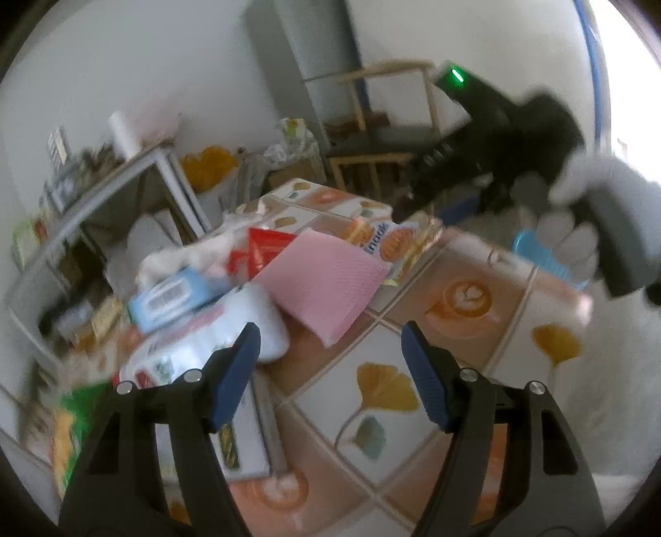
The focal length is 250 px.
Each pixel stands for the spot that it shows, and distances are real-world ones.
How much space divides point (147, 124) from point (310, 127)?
1250 millimetres

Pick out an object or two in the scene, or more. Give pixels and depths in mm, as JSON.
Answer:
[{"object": "pink cloth", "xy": [326, 280], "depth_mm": 210}, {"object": "red packet", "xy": [260, 248], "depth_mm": 270}, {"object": "blue-and-white wipes pack", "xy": [174, 295], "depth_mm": 164}, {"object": "patterned table", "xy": [457, 329], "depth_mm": 170}, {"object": "white tissue pack", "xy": [231, 330], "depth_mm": 164}]

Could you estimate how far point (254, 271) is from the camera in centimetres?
26.2

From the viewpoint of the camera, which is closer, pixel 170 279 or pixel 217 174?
pixel 170 279

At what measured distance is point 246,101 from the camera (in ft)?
5.667

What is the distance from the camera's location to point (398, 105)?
1340 millimetres

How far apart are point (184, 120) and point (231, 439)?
85.54 inches

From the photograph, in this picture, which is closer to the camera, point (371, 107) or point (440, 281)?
point (440, 281)

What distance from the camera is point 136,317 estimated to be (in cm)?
15.6

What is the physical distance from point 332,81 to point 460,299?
1806 millimetres

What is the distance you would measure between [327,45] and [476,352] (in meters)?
1.942

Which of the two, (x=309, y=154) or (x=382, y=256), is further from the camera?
(x=309, y=154)

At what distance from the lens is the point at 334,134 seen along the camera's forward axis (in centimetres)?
131.4

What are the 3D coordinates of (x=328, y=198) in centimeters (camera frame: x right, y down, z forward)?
(-0.6, -10.8, 42.1)

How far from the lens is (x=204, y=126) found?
164.2 centimetres

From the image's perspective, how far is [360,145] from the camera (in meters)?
0.875

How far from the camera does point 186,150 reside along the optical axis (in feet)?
5.396

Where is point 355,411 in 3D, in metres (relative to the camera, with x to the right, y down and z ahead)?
(0.016, 0.099, 0.148)
